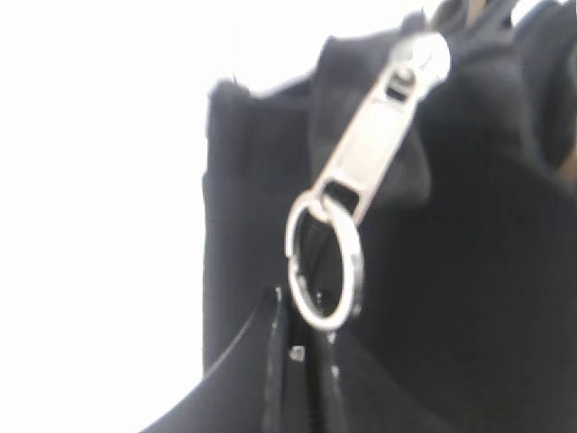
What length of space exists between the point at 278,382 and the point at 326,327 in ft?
0.06

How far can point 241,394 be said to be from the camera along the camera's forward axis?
0.234 feet

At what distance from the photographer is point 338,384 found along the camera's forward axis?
0.07 meters

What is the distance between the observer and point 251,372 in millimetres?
78

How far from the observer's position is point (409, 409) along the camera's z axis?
0.07 m

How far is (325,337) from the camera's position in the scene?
91 mm

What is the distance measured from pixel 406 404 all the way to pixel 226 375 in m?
0.03

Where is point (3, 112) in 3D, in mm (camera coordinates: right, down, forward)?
(-240, -76, 371)

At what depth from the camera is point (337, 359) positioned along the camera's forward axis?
8.3 cm

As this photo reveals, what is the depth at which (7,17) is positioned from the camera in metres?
0.35

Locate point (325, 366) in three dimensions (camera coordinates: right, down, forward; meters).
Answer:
(0.006, 0.030, 0.082)

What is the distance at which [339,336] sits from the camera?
0.09 m
